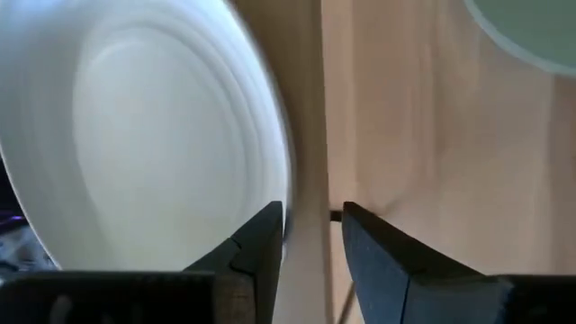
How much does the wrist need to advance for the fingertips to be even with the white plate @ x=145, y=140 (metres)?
About 0.060m.
